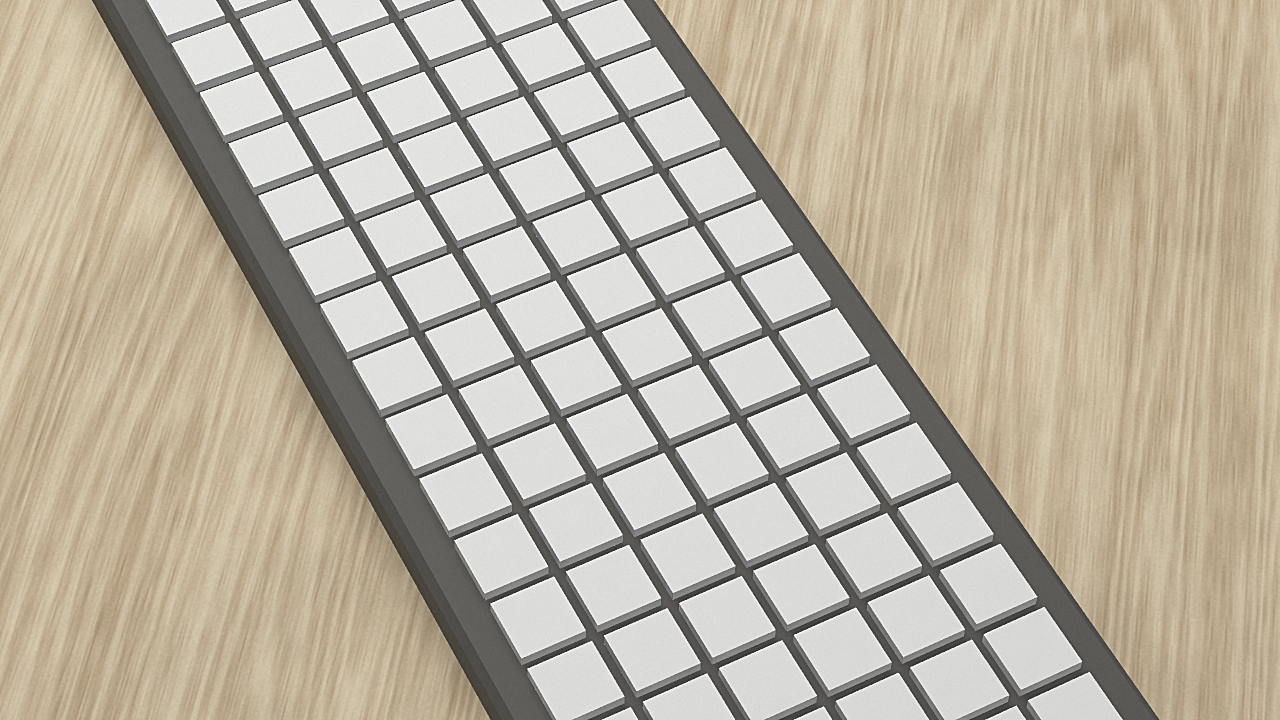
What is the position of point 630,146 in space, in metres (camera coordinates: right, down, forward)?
(-0.002, -0.054, 0.765)

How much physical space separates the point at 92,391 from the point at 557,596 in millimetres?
134

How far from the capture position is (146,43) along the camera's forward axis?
0.79 metres

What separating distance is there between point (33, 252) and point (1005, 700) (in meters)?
0.27

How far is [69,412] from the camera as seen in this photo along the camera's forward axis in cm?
73.5

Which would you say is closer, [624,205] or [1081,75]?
[624,205]

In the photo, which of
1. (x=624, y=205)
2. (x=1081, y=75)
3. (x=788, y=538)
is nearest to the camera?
(x=788, y=538)

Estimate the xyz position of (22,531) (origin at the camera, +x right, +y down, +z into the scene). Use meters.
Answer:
(-0.145, 0.040, 0.714)

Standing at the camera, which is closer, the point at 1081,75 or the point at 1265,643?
the point at 1265,643

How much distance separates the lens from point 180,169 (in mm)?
780

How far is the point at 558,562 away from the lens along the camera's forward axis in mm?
693

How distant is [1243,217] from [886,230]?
9.2cm

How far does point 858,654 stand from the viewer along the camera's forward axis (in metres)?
0.68

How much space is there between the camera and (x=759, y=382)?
0.72 m

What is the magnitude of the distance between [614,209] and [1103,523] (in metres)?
0.14

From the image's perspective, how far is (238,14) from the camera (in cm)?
79.2

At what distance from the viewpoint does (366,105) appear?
0.78m

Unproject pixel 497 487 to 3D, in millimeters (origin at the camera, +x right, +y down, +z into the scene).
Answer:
(-33, 29, 703)

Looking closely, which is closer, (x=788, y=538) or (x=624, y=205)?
(x=788, y=538)

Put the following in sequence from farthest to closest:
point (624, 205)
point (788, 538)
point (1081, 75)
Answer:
point (1081, 75)
point (624, 205)
point (788, 538)

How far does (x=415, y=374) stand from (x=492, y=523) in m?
0.04

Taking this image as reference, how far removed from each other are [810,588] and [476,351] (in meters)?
0.10

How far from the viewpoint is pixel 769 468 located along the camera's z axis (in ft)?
2.33
